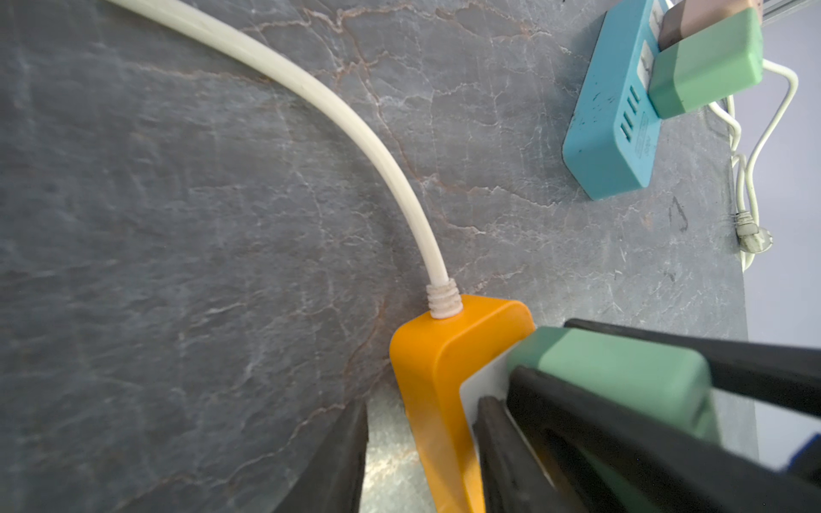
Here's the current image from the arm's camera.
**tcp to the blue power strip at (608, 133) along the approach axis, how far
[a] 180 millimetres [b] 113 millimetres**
b

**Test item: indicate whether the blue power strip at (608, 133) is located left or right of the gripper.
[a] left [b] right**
b

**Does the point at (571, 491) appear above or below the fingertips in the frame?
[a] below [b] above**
a

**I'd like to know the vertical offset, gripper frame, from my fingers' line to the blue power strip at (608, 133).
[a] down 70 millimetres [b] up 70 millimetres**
b

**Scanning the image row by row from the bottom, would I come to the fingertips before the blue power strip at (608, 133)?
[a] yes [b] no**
a

